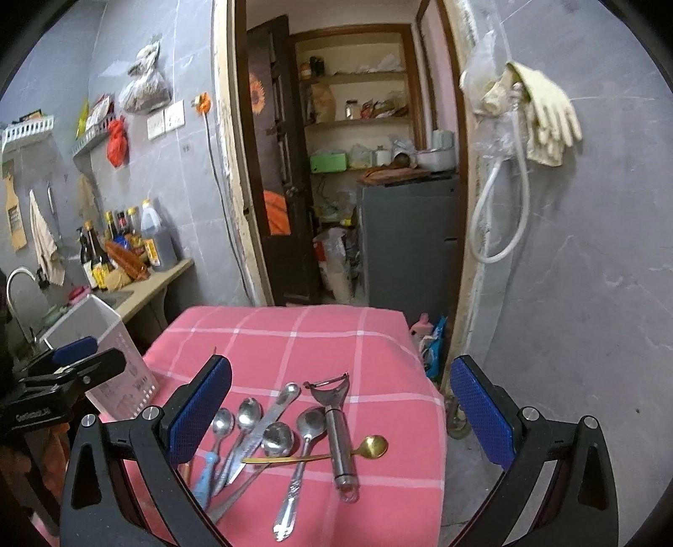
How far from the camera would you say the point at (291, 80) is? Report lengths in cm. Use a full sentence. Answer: The distance from the camera to the point at (291, 80) is 118.0 cm.
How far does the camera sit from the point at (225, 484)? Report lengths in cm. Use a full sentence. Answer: Relative to the camera, the point at (225, 484) sits at a depth of 19.0 cm.
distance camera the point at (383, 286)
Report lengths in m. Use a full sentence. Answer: The distance from the camera to the point at (383, 286) is 1.192 m.
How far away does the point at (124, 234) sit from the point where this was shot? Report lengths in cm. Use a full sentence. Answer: In camera coordinates, the point at (124, 234) has a depth of 73.5 cm.
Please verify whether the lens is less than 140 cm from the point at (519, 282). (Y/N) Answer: Y
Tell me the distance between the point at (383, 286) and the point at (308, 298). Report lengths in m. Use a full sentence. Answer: The actual distance between the point at (383, 286) and the point at (308, 298) is close to 0.708 m.
